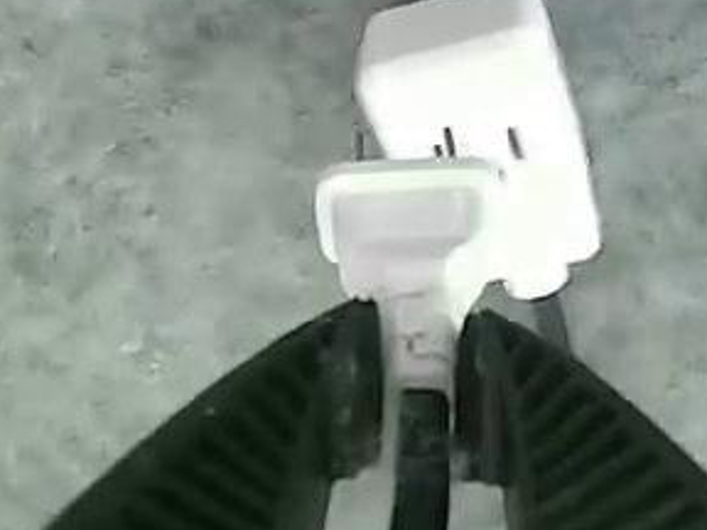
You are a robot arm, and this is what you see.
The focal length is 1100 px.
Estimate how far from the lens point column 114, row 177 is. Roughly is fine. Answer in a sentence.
Along the camera's viewing axis, point column 114, row 177 is 210mm out.
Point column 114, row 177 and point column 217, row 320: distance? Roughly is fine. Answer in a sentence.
The real-world distance between point column 114, row 177 and point column 217, row 320 is approximately 35mm.
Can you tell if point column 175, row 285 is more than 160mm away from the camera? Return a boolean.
true
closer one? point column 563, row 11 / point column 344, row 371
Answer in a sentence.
Between point column 563, row 11 and point column 344, row 371, the one more in the foreground is point column 344, row 371.
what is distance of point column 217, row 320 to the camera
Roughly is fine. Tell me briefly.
The depth at point column 217, row 320 is 224mm.
